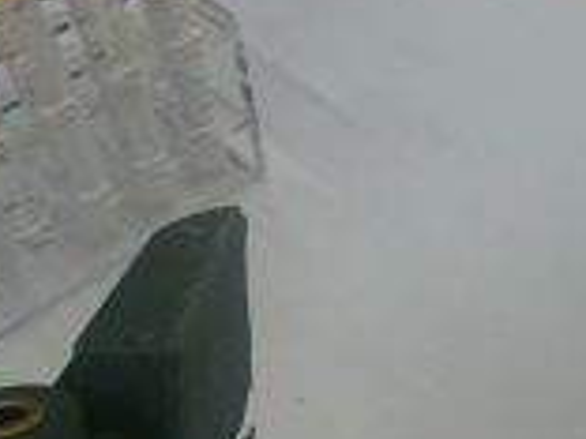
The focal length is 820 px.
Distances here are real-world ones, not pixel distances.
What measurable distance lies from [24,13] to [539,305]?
185 millimetres

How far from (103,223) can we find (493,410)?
0.494 feet

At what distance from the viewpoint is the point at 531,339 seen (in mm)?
266

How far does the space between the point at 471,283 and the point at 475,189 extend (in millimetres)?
47

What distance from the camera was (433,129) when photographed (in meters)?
0.343

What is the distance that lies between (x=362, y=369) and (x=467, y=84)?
0.509ft

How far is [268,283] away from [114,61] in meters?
0.090

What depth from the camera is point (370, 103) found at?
35.9cm

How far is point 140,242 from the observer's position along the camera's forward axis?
1.023ft

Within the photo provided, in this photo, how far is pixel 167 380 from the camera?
76 millimetres

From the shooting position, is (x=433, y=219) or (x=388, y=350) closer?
(x=388, y=350)

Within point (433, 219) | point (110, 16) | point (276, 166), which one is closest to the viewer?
point (110, 16)

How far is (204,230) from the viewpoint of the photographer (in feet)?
0.332

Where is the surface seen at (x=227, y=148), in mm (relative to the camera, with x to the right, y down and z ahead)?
(-23, -26, 313)

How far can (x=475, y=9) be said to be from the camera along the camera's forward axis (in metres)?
0.399

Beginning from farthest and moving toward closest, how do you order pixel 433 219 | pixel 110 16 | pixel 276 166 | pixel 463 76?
pixel 463 76 > pixel 276 166 > pixel 433 219 > pixel 110 16

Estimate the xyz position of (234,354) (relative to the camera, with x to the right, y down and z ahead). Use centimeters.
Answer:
(-0.7, 1.6, 9.6)

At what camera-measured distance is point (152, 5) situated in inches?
10.76

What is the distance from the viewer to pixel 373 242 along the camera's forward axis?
0.996ft

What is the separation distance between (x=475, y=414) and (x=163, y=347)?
19.3 cm

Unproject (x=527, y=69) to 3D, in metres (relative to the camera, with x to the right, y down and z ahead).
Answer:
(0.106, -0.067, 0.363)

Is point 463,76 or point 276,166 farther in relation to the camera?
point 463,76

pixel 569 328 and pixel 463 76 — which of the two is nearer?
pixel 569 328
